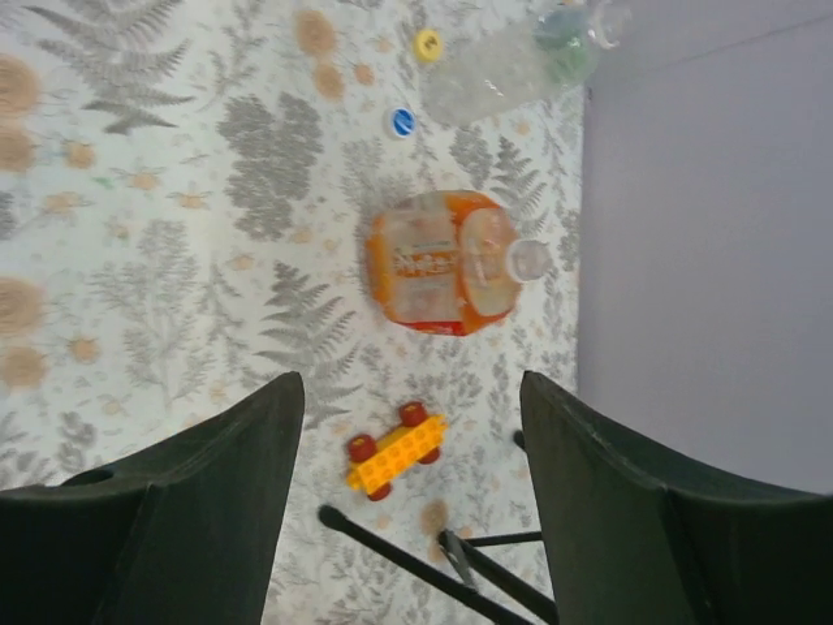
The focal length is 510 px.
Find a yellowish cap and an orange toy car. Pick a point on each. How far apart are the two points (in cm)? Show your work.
Yellowish cap: pixel (426, 42), depth: about 50.5 cm
Orange toy car: pixel (380, 461), depth: about 48.2 cm
Gap across the image: about 41.2 cm
Depth gap = 50.5 - 48.2 = 2.3 cm
Total distance = sqrt(gap across the image^2 + depth gap^2) = sqrt(41.2^2 + 2.3^2) = 41.3 cm
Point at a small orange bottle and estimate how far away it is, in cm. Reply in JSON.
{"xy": [449, 263], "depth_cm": 39.1}
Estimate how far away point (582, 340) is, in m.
0.690
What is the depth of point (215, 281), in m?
0.417
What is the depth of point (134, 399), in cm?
39.0
